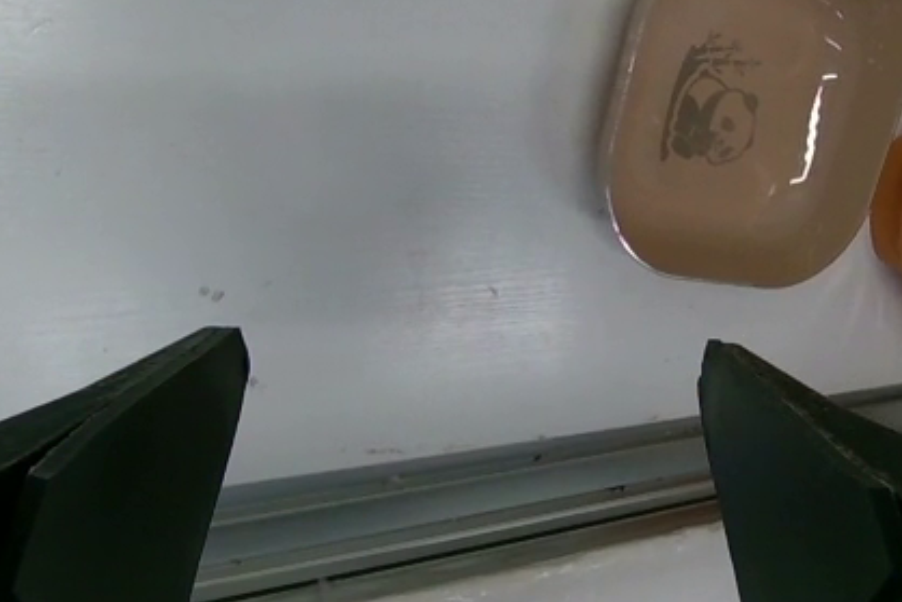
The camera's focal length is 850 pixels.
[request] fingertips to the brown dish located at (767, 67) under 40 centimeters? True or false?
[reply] true
